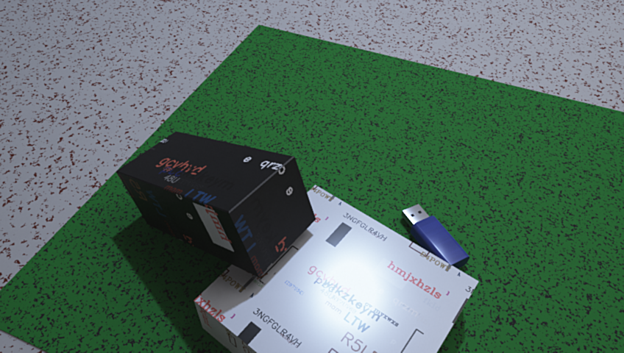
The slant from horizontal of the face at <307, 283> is 0°.
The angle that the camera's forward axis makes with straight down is 43°.
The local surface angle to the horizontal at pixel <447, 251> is 0°.
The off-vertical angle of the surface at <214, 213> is 0°.
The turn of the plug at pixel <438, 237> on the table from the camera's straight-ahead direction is 29°.
